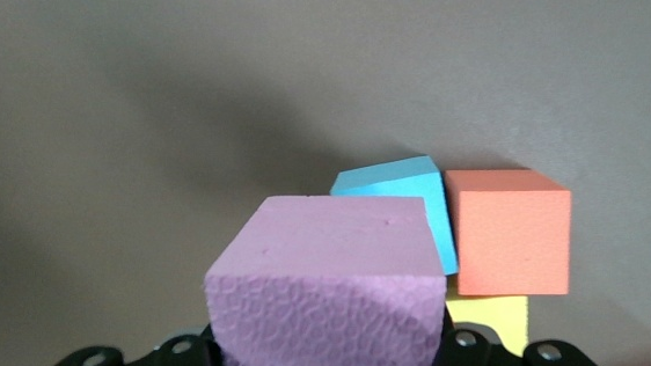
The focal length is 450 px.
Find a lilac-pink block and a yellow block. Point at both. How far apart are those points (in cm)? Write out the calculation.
Lilac-pink block: pixel (326, 292), depth ≈ 11.3 cm
Yellow block: pixel (503, 314), depth ≈ 25.0 cm
Difference in the image plane ≈ 10.6 cm
Depth difference = 25.0 − 11.3 = 13.7 cm
Distance = √(difference in the image plane² + depth difference²) = √(10.6² + 13.7²) = 17.3 cm
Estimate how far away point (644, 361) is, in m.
0.310
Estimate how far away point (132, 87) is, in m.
0.297
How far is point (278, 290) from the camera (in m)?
0.114
